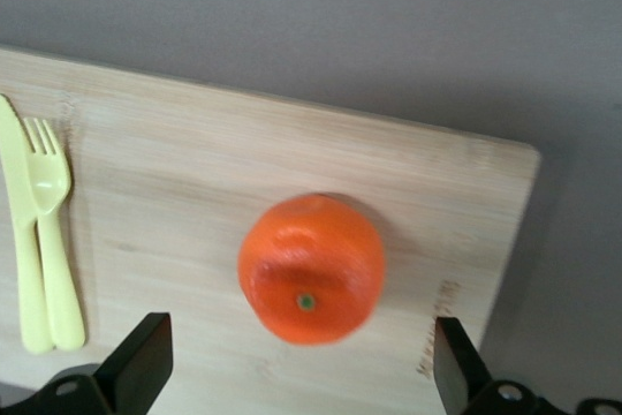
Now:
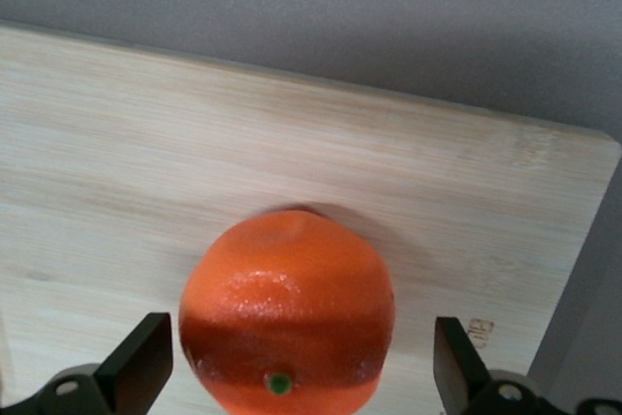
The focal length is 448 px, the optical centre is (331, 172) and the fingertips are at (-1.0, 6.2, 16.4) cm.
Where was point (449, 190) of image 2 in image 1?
[423, 184]
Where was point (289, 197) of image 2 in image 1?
[311, 188]
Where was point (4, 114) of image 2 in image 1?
[116, 129]
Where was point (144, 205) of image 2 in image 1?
[208, 194]
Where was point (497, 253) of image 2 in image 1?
[458, 229]
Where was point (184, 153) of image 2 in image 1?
[240, 157]
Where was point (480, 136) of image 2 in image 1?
[443, 146]
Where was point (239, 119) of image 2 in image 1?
[278, 133]
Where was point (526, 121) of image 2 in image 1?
[474, 136]
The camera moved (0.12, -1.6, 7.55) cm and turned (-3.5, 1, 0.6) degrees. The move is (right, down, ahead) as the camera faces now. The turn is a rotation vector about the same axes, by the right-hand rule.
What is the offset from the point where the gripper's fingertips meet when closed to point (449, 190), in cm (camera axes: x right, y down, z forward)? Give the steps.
Same point in image 1: (423, 184)
Lens distortion: small
Without the rotation = (423, 184) rotated by (3.5, -1, -0.6) degrees = (415, 156)
Shift in x = 415 - 449 = -34 px
Pixels from centre = 415 - 331 = 84 px
Depth = (focal length · move right - pixels from centre · move ahead) / shift = (448 · 0.12 - 84 · 7.55) / (-34) = (53.76 - 634.2) / (-34) = -580.44 / (-34) = 17.1 cm
Right of the camera = (x - centre x) · depth / focal length = (449 - 331) · 17.1 / 448 = 4.5 cm
Down from the camera = (y - centre y) · depth / focal length = (190 - 172) · 17.1 / 448 = 0.7 cm
From the fingertips = (right, down, depth) - fingertips = (4.5, 0.7, 17.1) - (-1.0, 6.2, 16.4) = (5.5, -5.5, 0.7) cm
Would the fingertips close on that exact spot? no
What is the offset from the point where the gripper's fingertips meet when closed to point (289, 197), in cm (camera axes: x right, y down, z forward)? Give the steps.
Same point in image 1: (311, 188)
Lens distortion: small
Without the rotation = (311, 188) rotated by (3.5, -1, -0.6) degrees = (303, 161)
Shift in y = 161 - 197 = -36 px
Pixels from centre = 161 - 172 = -11 px
Depth = (focal length · move down - pixels from centre · move ahead) / shift = (448 · (-1.6) - (-11) · 7.55) / (-36) = (-716.8 - (-83.05)) / (-36) = -633.75 / (-36) = 17.6 cm
Right of the camera = (x - centre x) · depth / focal length = (289 - 331) · 17.6 / 448 = -1.7 cm
Down from the camera = (y - centre y) · depth / focal length = (197 - 172) · 17.6 / 448 = 1.0 cm
From the fingertips = (right, down, depth) - fingertips = (-1.7, 1.0, 17.6) - (-1.0, 6.2, 16.4) = (-0.7, -5.2, 1.2) cm
Would the fingertips close on that exact spot? no
